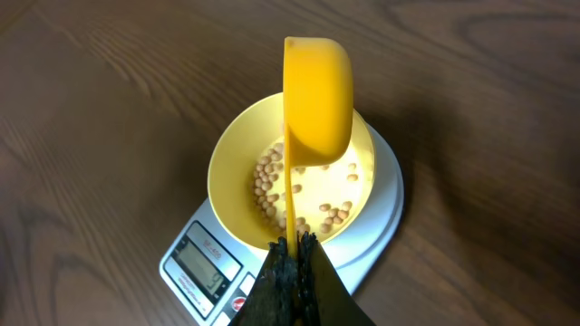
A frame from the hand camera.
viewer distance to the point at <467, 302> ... 208 mm
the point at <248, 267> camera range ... 242 mm
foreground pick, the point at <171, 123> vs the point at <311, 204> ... the point at <311, 204>
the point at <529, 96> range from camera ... 253 mm
